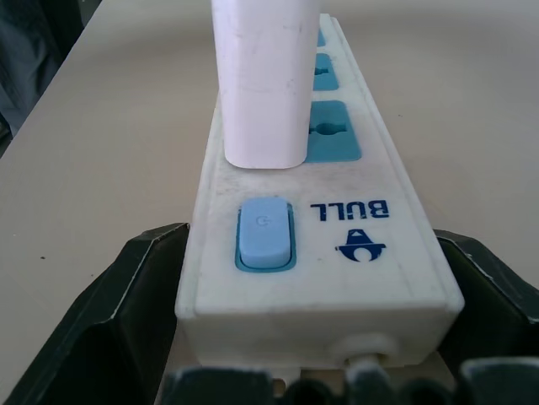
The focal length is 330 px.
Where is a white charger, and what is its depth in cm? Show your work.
Pixel: (262, 79)
Opposite edges: (218, 84), (312, 84)
Apparent span = 312 − 218 = 94 px
Real span ≈ 2.2 cm
Depth = focal length × real span / apparent span = 330 × 2.2 / 94 = 7.7 cm
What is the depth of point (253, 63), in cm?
7.2
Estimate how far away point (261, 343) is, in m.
0.07
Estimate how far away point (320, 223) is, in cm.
7.8
